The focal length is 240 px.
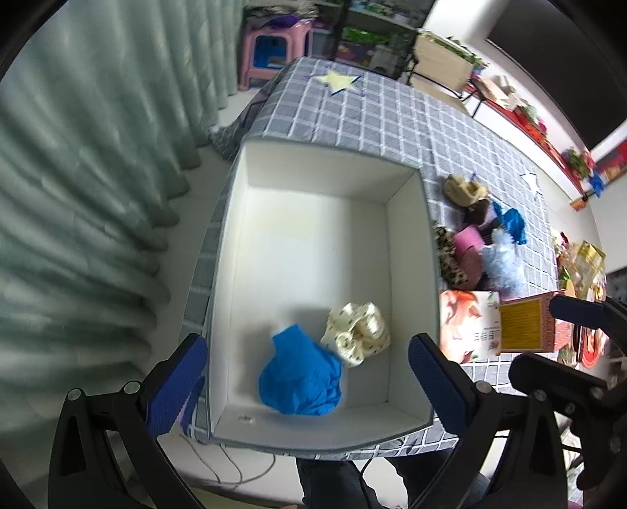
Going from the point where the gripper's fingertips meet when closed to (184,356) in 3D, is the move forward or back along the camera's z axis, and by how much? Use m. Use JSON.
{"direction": "back", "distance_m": 0.045}

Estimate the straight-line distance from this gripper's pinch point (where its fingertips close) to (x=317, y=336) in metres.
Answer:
0.146

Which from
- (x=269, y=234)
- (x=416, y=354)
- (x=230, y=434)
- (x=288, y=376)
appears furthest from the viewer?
(x=269, y=234)

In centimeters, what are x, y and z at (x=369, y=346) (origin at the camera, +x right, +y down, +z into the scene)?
(6.7, 8.7, 24.6)

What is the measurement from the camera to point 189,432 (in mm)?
209

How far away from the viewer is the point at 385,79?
0.404m

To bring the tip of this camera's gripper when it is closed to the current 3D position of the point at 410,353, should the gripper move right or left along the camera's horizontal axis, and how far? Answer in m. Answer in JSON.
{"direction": "right", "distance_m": 0.051}

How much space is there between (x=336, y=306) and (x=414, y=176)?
18.2 cm

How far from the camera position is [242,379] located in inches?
9.57

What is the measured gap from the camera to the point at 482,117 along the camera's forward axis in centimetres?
124.2

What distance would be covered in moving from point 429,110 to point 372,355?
1.687 feet

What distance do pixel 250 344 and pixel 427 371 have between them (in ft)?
0.683

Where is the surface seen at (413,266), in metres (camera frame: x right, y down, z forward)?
(0.119, 0.000, 0.253)

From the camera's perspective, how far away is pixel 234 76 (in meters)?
0.916

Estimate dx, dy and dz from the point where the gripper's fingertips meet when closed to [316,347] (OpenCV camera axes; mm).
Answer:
(8, 46, 98)

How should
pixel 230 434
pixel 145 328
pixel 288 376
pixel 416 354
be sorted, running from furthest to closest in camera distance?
pixel 145 328, pixel 288 376, pixel 230 434, pixel 416 354

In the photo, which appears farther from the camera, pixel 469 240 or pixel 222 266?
pixel 469 240

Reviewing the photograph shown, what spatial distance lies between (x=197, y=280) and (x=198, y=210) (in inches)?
27.95

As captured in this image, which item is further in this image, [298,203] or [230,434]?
[298,203]

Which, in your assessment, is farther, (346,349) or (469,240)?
(469,240)

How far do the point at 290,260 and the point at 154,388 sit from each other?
0.752 feet

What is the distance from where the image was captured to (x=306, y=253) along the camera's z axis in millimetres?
290

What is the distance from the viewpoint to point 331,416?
22.5 cm

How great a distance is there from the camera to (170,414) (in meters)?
0.068

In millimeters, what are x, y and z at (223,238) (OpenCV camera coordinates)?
(-69, -23, 188)

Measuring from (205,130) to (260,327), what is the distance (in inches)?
38.14

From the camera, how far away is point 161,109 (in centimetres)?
53.5
